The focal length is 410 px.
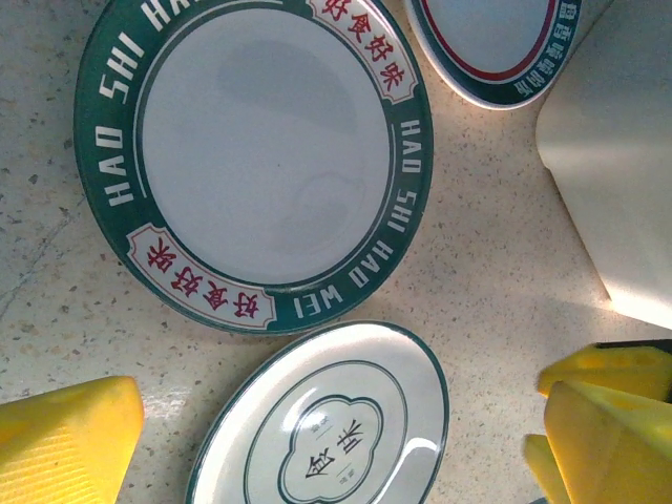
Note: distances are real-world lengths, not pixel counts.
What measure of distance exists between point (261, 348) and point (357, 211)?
0.092m

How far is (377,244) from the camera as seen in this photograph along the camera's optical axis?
23.7 cm

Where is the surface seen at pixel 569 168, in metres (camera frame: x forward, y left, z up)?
(0.305, -0.176, 0.062)

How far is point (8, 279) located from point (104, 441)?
0.375 feet

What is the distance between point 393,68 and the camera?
8.71 inches

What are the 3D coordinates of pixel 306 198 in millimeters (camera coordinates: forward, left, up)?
(215, 16, 28)

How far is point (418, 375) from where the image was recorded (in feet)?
0.892

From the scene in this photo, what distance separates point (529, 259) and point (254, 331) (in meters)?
0.252

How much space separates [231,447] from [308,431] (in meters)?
0.048

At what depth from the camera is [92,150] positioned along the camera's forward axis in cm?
15.0

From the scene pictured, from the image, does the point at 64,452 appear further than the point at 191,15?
No

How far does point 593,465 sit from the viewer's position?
0.251 ft

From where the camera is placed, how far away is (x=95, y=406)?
0.078 m

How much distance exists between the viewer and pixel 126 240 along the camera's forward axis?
6.35 inches

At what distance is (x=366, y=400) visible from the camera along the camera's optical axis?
26.3 cm

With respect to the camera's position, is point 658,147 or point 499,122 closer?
point 658,147

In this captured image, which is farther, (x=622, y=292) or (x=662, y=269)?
(x=622, y=292)

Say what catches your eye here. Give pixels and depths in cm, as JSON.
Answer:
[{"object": "green-rimmed plate", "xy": [257, 158], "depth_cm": 19.9}]
